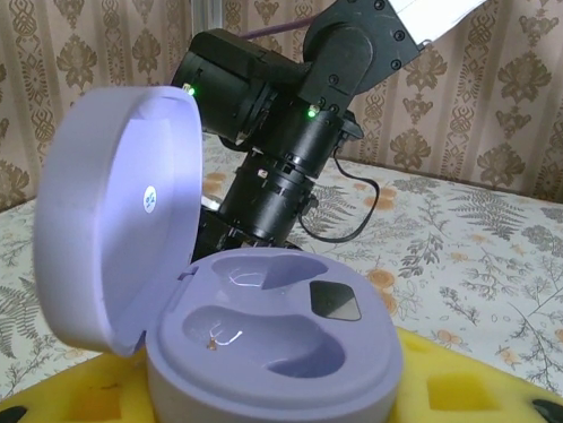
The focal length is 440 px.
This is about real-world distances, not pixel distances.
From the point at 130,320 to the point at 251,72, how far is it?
0.851ft

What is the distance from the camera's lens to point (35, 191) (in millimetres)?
582

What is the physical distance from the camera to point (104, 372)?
0.233 ft

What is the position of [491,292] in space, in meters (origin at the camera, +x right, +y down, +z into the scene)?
(0.204, 0.078, 0.435)

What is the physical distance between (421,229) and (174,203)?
19.15 inches

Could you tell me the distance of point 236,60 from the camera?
0.991 feet

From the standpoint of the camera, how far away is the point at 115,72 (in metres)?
0.66

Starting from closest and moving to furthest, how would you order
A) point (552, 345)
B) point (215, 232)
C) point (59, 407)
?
point (59, 407)
point (215, 232)
point (552, 345)

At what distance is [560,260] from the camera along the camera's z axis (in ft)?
1.62

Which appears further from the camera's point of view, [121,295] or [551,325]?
[551,325]

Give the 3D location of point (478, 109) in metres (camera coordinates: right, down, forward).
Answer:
(0.303, -0.158, 0.677)

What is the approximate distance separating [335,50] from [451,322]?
0.849 feet

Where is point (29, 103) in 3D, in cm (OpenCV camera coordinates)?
(-32.1, -13.7, 54.3)

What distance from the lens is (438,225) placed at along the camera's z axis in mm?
554

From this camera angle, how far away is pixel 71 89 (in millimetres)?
596

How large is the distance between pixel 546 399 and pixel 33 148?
0.63 meters

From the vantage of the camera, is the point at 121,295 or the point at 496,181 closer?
the point at 121,295

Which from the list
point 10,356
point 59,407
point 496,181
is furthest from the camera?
point 496,181

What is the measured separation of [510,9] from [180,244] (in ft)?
2.23

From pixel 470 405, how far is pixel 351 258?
1.348ft

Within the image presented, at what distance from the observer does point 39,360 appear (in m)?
0.33

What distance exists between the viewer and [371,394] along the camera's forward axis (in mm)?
58
